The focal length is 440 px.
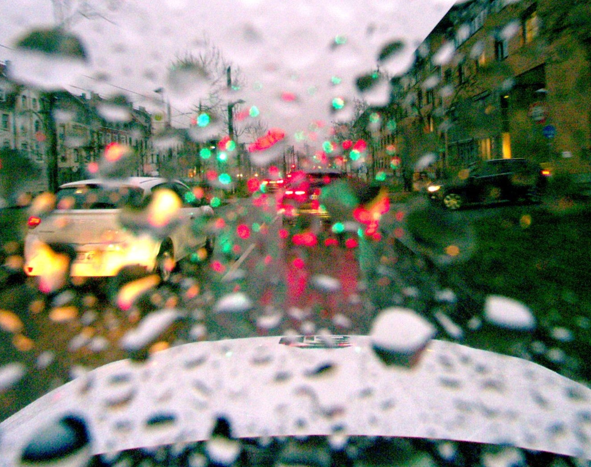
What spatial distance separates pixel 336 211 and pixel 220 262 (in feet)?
10.6

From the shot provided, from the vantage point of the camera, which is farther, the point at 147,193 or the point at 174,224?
the point at 174,224

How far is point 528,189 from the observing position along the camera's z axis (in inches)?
430

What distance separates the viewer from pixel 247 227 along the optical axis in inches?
385

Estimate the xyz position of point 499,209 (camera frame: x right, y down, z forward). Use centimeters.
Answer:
(619, -73, 1304)

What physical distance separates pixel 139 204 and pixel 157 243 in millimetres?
613

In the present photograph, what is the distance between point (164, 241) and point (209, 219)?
237 cm

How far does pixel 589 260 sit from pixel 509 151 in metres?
5.87

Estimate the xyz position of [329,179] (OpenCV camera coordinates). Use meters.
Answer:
(0.78, -1.21, 9.73)

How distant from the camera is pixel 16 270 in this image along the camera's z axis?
508 centimetres

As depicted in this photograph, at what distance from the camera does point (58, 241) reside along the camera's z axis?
504 cm

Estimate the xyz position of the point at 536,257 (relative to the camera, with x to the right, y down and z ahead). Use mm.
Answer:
(3472, 332, 6280)

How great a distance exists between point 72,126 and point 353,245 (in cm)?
6939

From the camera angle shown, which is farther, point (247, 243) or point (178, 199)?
point (247, 243)

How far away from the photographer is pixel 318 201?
9.79 metres

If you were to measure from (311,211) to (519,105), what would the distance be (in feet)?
20.2

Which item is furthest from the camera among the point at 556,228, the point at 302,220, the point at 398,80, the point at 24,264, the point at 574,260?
the point at 398,80

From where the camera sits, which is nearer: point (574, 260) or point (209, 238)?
point (574, 260)

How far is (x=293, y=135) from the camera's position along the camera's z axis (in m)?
9.68

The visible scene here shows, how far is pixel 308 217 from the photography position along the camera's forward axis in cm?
981

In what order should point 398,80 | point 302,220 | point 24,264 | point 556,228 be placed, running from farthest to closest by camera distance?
point 398,80, point 302,220, point 556,228, point 24,264

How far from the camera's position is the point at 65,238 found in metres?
5.01

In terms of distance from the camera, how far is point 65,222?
16.5ft
